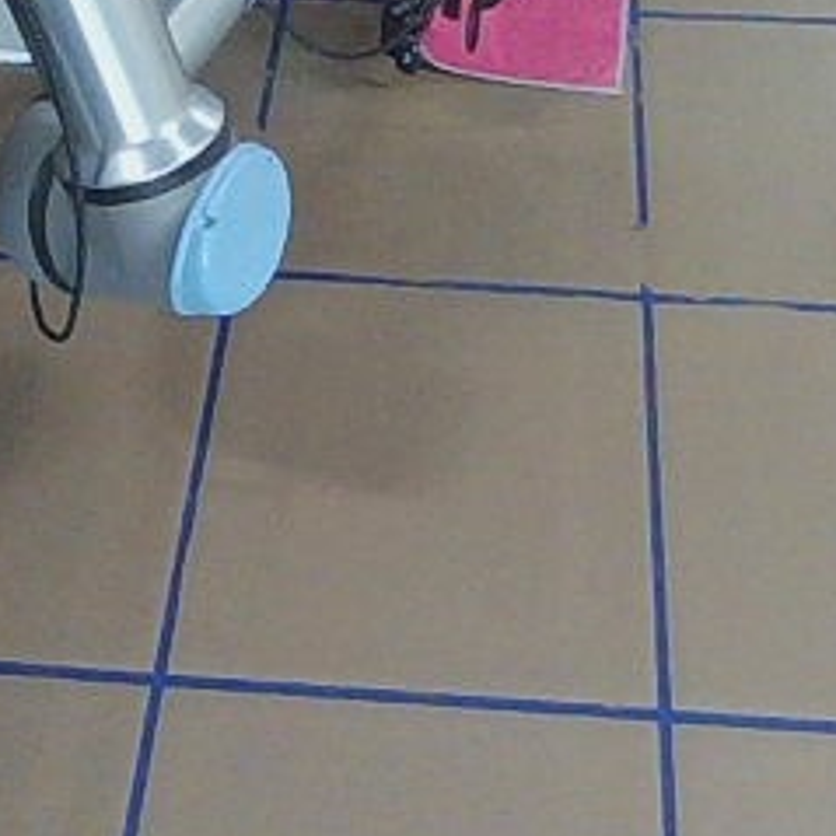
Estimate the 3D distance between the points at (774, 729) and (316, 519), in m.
0.405
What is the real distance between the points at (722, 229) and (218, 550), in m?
0.590
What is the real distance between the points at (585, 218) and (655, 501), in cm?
31.9
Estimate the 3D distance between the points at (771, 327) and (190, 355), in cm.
54.8
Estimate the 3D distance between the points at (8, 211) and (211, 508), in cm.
34.2
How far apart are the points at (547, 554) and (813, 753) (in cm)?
25.5
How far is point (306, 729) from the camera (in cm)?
100.0
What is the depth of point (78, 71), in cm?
76.5
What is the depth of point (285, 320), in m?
1.220
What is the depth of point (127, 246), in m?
0.836
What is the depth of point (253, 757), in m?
0.985
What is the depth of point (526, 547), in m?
1.087
